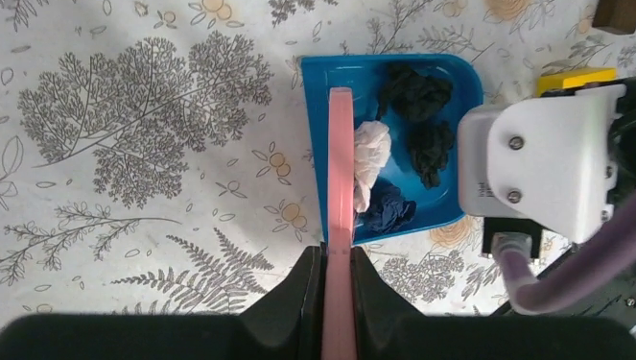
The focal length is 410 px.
In this picture, how far from the camera is pixel column 575, row 176?
(A) 13.7 cm (B) 3.8 cm (C) 7.2 cm
A
Relative to the camera, is pixel column 631, row 276 nearer than pixel column 584, row 138?
(A) Yes (B) No
B
Pixel column 566, row 16 and pixel column 316, row 251: which of them is farther from the lens?
(A) pixel column 316, row 251 (B) pixel column 566, row 16
B
